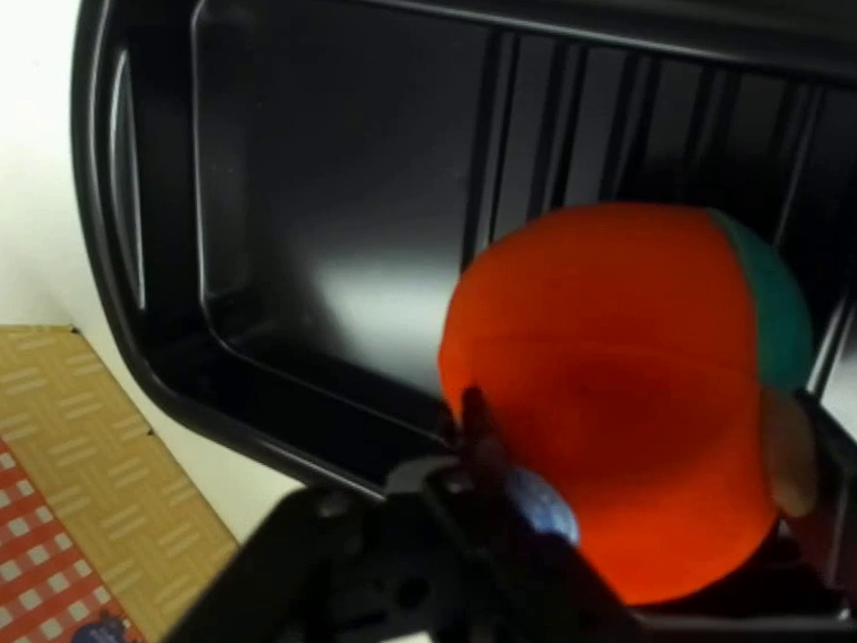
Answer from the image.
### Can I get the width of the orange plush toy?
2.8 inches

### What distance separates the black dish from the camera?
9.2 inches

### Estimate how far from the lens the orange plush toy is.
5.7 inches

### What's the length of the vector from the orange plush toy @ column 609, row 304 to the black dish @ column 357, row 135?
4.6 inches

